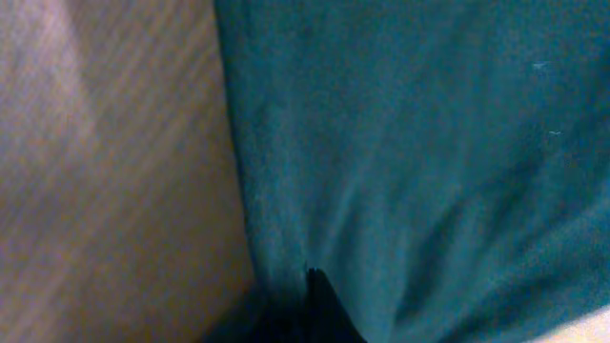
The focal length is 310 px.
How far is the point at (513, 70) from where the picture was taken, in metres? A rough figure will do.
0.11 metres
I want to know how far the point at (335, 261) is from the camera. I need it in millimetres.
137 millimetres
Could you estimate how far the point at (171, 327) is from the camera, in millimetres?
151 millimetres
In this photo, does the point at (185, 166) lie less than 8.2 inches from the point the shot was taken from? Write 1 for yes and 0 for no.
1
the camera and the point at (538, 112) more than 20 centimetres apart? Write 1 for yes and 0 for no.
0
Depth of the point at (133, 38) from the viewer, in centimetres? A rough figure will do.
9 centimetres
